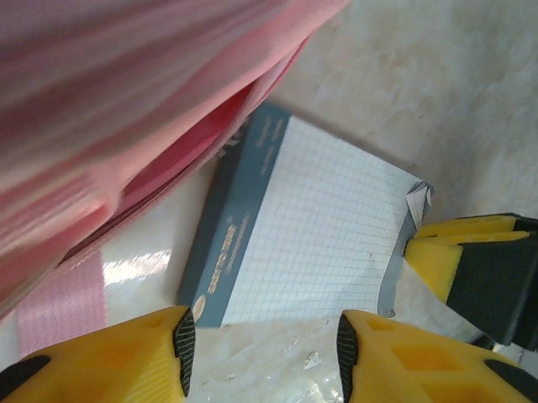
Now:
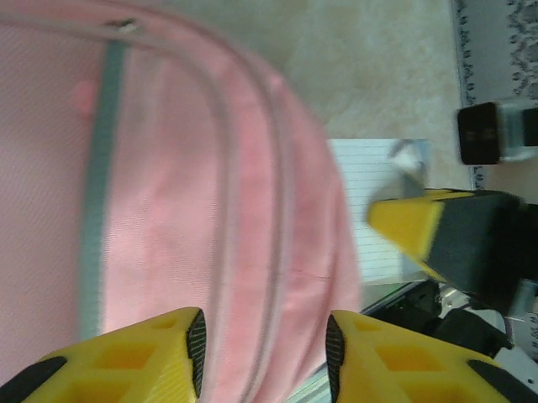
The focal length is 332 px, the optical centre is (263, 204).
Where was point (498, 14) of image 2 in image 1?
out of view
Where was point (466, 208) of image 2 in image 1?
moved
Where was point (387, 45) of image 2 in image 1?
out of view
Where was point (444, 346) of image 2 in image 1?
on the gripper
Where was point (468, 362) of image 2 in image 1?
on the gripper
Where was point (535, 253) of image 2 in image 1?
out of view
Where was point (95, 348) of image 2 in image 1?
on the gripper
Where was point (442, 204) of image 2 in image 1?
moved
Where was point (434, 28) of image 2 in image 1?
out of view
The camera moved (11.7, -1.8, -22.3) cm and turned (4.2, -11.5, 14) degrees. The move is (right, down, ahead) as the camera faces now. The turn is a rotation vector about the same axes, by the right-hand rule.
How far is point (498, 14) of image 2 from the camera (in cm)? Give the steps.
In image 1: out of view, so can't triangulate
Depth ~ 55.2 cm
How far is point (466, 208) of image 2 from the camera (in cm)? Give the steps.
In image 1: it moved, so can't triangulate
Depth ~ 18.4 cm
